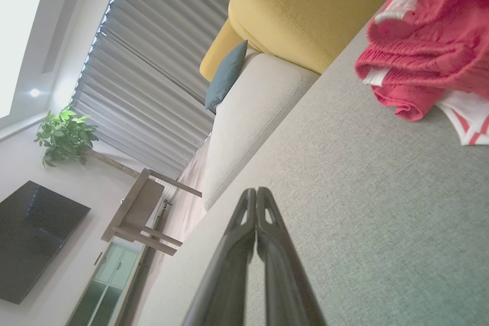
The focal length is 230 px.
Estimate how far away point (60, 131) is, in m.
2.937
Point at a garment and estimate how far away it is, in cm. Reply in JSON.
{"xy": [428, 51], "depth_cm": 13.4}
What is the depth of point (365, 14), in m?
0.462
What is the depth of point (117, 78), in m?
3.461
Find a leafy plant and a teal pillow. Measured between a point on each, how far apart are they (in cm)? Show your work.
Leafy plant: at (66, 135), depth ~ 300.4 cm
Teal pillow: at (232, 63), depth ~ 165.4 cm
Gap in the image plane ~ 237.9 cm
Depth gap = 300.4 - 165.4 = 135.0 cm
Straight-line distance = sqrt(gap in the image plane**2 + depth gap**2) = sqrt(237.9**2 + 135.0**2) = 273.5 cm
